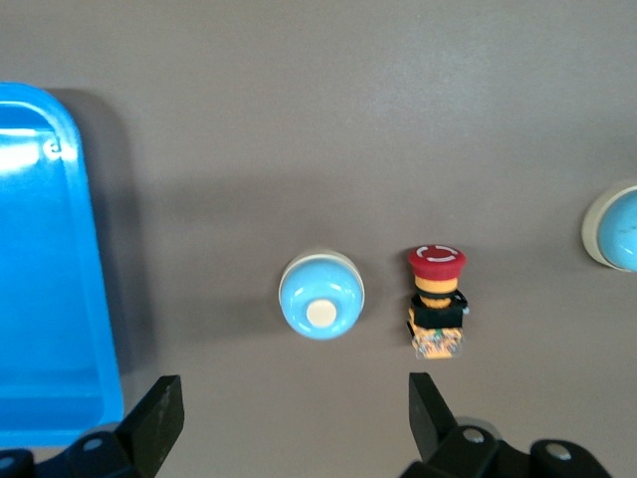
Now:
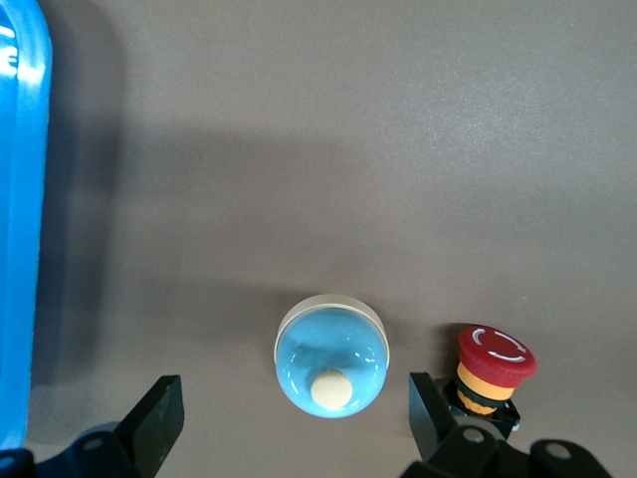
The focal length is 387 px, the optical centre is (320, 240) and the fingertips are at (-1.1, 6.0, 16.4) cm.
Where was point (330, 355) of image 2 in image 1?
[317, 290]
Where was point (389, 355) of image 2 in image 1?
[363, 283]
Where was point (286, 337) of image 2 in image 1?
[284, 286]
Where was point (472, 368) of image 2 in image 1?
[422, 275]
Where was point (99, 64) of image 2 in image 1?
[107, 134]
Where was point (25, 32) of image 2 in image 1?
[61, 127]
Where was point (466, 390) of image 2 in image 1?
[424, 294]
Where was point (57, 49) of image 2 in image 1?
[78, 132]
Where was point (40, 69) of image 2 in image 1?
[75, 148]
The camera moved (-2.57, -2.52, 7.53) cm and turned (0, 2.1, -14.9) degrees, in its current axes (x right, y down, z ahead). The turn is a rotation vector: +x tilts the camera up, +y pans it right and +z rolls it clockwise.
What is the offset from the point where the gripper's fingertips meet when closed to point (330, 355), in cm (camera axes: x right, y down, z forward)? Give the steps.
In image 1: (317, 290)
Lens distortion: small
Without the rotation = (317, 290) rotated by (0, -2.1, 14.9) degrees = (290, 286)
Parallax in y = 286 - 355 = -69 px
Pixels from centre = 286 - 240 = 46 px
Depth = (focal length * move down - pixels from centre * move ahead) / parallax = (387 * (-2.52) - 46 * 7.53) / (-69) = (-975.24 - 346.38) / (-69) = -1321.62 / (-69) = 19.2 cm
Right of the camera = (x - centre x) * depth / focal length = (330 - 320) * 19.2 / 387 = 0.5 cm
Down from the camera = (y - centre y) * depth / focal length = (355 - 240) * 19.2 / 387 = 5.7 cm
From the fingertips = (right, down, depth) - fingertips = (0.5, 5.7, 19.2) - (-1.1, 6.0, 16.4) = (1.6, -0.3, 2.8) cm
Is that point where the fingertips would close? no
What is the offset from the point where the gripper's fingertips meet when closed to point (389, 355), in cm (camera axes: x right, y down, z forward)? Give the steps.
In image 1: (363, 283)
Lens distortion: small
Without the rotation = (363, 283) rotated by (0, -2.1, 14.9) degrees = (336, 291)
Parallax in y = 291 - 355 = -64 px
Pixels from centre = 291 - 240 = 51 px
Depth = (focal length * move down - pixels from centre * move ahead) / parallax = (387 * (-2.52) - 51 * 7.53) / (-64) = (-975.24 - 384.03) / (-64) = -1359.27 / (-64) = 21.2 cm
Right of the camera = (x - centre x) * depth / focal length = (389 - 320) * 21.2 / 387 = 3.8 cm
Down from the camera = (y - centre y) * depth / focal length = (355 - 240) * 21.2 / 387 = 6.3 cm
From the fingertips = (right, down, depth) - fingertips = (3.8, 6.3, 21.2) - (-1.1, 6.0, 16.4) = (4.9, 0.3, 4.8) cm
Is that point where the fingertips would close? no
